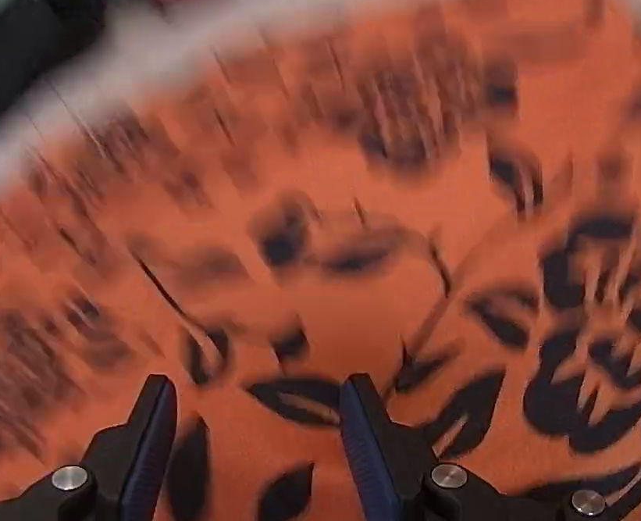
<question>Which has the larger depth value, the point at (105, 93) or the point at (455, 448)?</question>
<answer>point at (105, 93)</answer>
<question>If you stretched a string from the point at (508, 427) straight to the point at (105, 93), how long would it be, in cm? Digits only.</question>
<answer>33.6</answer>
<question>what depth is the point at (303, 19) at
Measure in cm. Digits only.</question>
<answer>25.4</answer>
<question>camera to the point at (129, 519) distance pls
Measure in cm. Digits only.</question>
<answer>6.5</answer>
<question>What's the z-distance of the point at (508, 427) from the camera, in cm? Digits only.</question>
<answer>9.6</answer>
<question>What depth does the camera see the point at (453, 371) at, in cm? Digits only.</question>
<answer>10.8</answer>
<question>How far is the point at (504, 287) from where the picture was taken, in cm? Digits only.</question>
<answer>11.4</answer>
<question>Tell me the distance between the point at (455, 448) and the point at (303, 19). Measure in cm. Digits only.</question>
<answer>24.1</answer>
